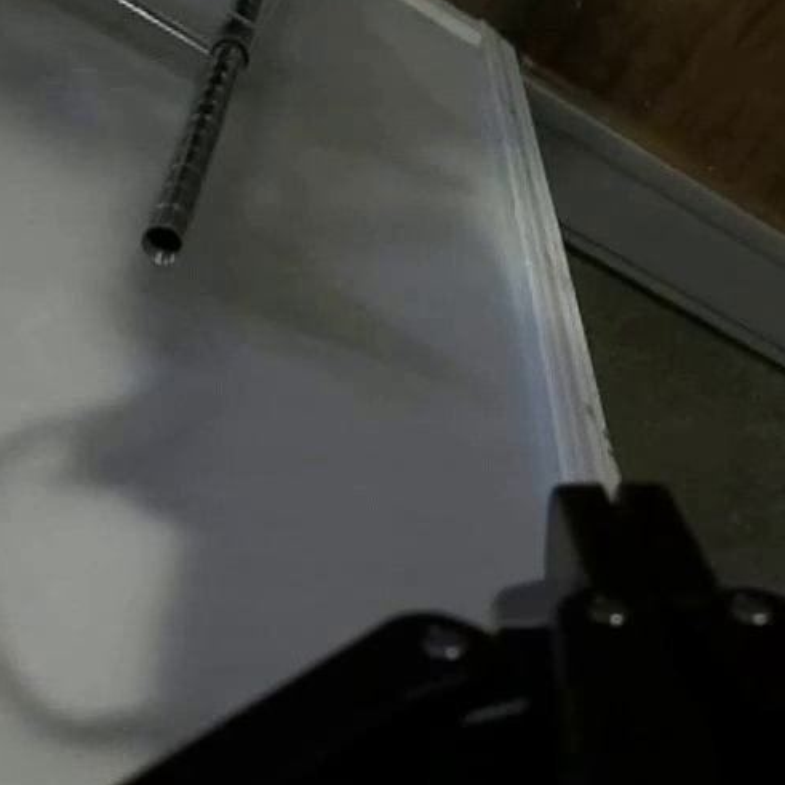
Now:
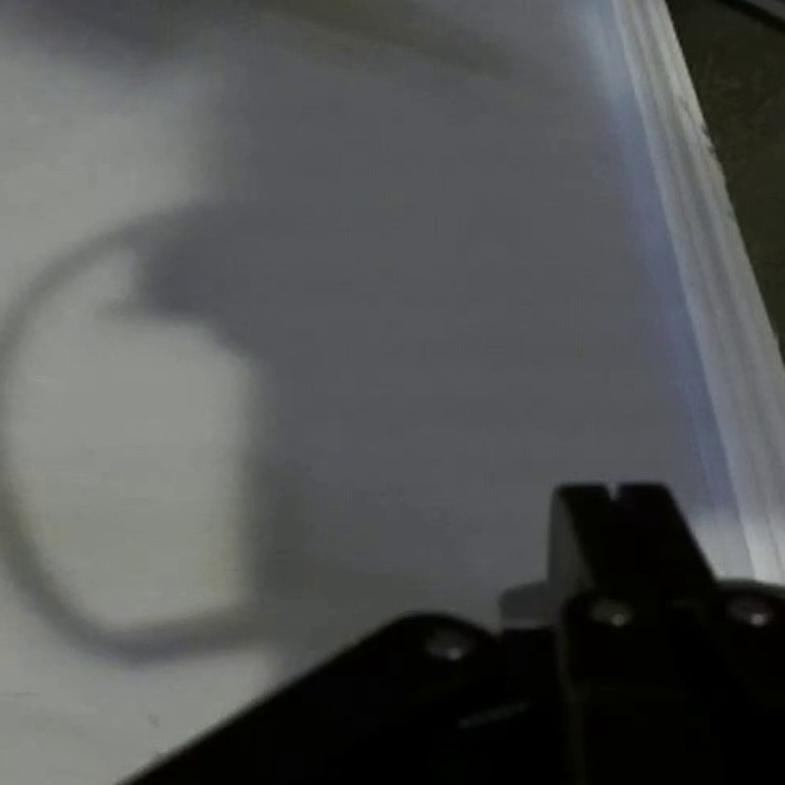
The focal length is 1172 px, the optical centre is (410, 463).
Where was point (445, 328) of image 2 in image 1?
[381, 602]
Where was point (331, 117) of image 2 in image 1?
[300, 414]
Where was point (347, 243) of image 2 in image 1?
[307, 525]
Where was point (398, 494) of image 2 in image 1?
hidden
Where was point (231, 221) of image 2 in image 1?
[215, 502]
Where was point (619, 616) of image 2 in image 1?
on the gripper
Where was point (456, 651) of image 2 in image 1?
on the gripper
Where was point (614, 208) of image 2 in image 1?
[525, 501]
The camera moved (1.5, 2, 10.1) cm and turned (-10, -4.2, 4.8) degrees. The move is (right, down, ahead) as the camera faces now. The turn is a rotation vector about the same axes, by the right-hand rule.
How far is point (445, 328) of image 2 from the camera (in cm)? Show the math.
Match in image 1: (381, 602)
Lens distortion: small
Corrected for the turn = (381, 602) rotated by (10, 4.2, -4.8) degrees = (470, 395)
Parallax in y = 395 − 328 = 67 px
Pixels from centre = 395 − 463 = -68 px
Depth = (focal length × move down − pixels from centre × move ahead) ÷ parallax = (1172 × 2 − (-68) × 10.1) ÷ 67 = (2344 − (-686.8)) ÷ 67 = 3030.8 ÷ 67 = 45.2 cm
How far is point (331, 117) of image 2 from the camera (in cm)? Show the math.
Match in image 1: (300, 414)
Lens distortion: small
Corrected for the turn = (300, 414) rotated by (10, 4.2, -4.8) degrees = (372, 212)
Parallax in y = 212 − 117 = 95 px
Pixels from centre = 212 − 463 = -251 px
Depth = (focal length × move down − pixels from centre × move ahead) ÷ parallax = (1172 × 2 − (-251) × 10.1) ÷ 95 = (2344 − (-2535.1)) ÷ 95 = 4879.1 ÷ 95 = 51.4 cm
